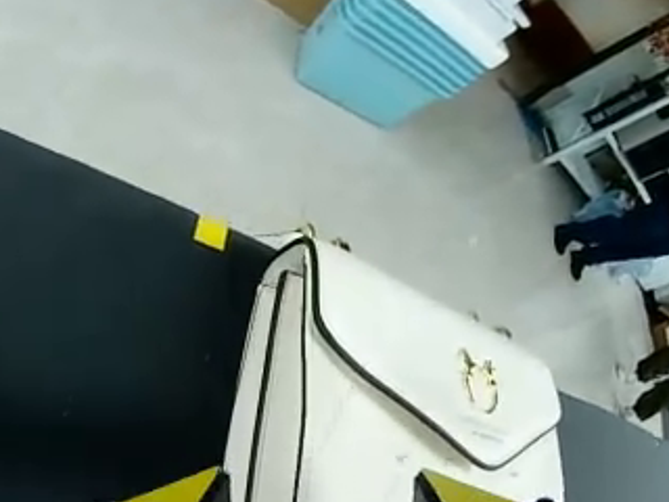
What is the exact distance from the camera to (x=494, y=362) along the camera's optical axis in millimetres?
214

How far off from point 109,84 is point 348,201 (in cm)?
86.9

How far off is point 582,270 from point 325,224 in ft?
7.546

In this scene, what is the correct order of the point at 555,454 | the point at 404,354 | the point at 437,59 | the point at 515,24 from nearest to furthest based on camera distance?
the point at 404,354
the point at 555,454
the point at 515,24
the point at 437,59

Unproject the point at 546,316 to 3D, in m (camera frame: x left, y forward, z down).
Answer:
(-1.195, 2.269, 0.334)

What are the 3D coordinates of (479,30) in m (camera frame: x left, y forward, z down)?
(-0.479, 1.295, -0.751)

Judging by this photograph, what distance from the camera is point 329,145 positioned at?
5.208 ft

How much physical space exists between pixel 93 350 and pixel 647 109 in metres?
3.595

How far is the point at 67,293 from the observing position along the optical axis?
6.26 inches

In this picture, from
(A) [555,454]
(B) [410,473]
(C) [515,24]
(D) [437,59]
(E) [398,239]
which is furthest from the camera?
(E) [398,239]

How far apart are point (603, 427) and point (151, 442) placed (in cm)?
51.1

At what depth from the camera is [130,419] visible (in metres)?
0.154

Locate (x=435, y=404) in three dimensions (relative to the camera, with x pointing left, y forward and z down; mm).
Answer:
(-42, 171, 62)

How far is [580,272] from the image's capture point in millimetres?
2815

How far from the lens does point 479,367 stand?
0.668ft

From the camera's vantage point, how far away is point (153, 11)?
132.1 cm

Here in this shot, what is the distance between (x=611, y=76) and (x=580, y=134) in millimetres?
591

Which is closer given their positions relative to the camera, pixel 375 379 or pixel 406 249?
pixel 375 379

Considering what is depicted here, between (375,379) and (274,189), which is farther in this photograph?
(274,189)

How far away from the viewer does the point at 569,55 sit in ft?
12.173

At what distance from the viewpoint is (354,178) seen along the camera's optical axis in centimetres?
160.5

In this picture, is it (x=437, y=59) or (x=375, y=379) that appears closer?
(x=375, y=379)

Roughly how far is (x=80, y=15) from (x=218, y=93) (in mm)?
564
